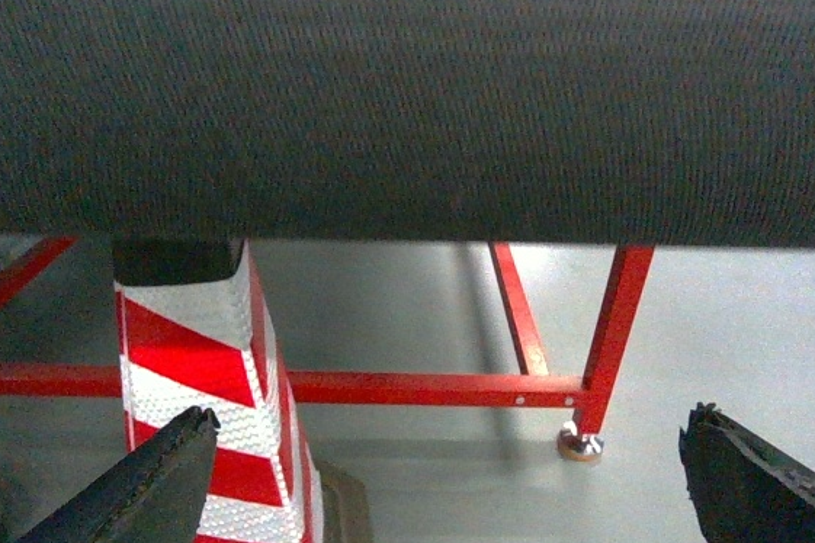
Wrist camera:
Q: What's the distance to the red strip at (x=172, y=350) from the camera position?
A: 534 millimetres.
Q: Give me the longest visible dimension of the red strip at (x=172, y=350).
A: 125 millimetres.
